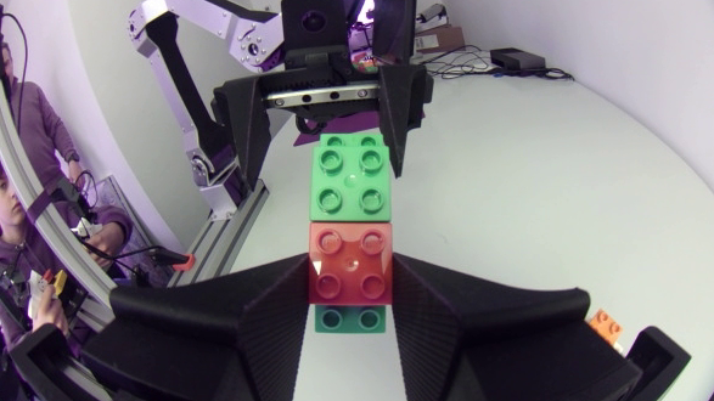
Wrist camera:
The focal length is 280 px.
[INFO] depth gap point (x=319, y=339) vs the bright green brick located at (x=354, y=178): 15 centimeters
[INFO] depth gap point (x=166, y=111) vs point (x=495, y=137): 71 centimeters
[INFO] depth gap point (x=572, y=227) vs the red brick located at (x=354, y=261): 16 centimeters
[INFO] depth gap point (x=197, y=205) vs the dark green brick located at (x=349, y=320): 130 centimeters
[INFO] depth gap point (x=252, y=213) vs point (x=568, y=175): 13 centimeters
